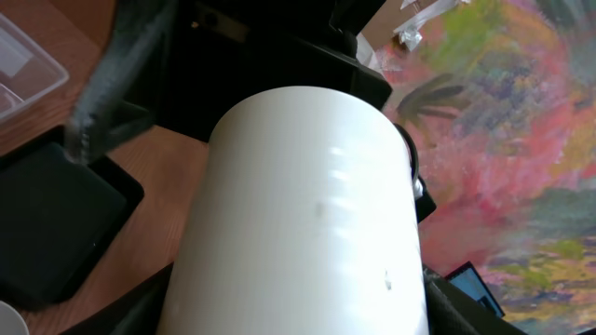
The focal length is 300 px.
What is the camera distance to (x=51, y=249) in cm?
42.8

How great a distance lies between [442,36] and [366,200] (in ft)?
3.358

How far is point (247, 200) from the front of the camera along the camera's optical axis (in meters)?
0.067

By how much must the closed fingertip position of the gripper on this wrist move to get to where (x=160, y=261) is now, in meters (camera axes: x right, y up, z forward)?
(-0.264, -0.144, 0.482)

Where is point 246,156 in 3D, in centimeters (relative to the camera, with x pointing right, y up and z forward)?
(-1.3, 0.3, 7.4)

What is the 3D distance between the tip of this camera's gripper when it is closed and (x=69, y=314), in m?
0.469

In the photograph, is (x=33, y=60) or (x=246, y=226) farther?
(x=33, y=60)

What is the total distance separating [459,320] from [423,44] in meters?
1.011

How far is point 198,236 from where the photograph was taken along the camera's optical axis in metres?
0.069

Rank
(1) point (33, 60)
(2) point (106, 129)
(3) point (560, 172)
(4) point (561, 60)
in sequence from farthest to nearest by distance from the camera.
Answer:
(3) point (560, 172), (4) point (561, 60), (1) point (33, 60), (2) point (106, 129)

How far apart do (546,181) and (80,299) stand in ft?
5.076

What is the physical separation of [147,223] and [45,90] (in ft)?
0.932

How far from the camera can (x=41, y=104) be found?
54.6 centimetres

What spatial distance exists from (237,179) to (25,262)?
0.488m

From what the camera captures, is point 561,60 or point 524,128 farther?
point 524,128

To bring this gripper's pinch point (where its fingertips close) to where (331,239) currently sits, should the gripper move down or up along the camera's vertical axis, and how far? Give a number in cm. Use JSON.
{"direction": "up", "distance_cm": 1.9}

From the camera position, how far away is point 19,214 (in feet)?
1.377

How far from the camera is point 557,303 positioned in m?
1.687

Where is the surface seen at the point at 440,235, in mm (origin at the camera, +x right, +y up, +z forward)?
(638, -306, 1364)

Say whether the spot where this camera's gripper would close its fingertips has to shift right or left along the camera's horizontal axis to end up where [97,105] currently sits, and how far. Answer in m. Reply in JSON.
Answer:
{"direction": "left", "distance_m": 0.055}

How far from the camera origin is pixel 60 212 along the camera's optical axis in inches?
18.45

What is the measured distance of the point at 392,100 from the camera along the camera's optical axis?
101.4 centimetres

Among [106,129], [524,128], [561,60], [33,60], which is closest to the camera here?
[106,129]

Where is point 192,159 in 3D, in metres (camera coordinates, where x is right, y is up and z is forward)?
(-0.303, 0.025, 0.857)

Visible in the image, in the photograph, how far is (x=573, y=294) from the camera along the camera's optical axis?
5.389ft

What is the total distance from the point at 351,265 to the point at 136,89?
0.106 meters

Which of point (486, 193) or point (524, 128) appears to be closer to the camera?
point (524, 128)
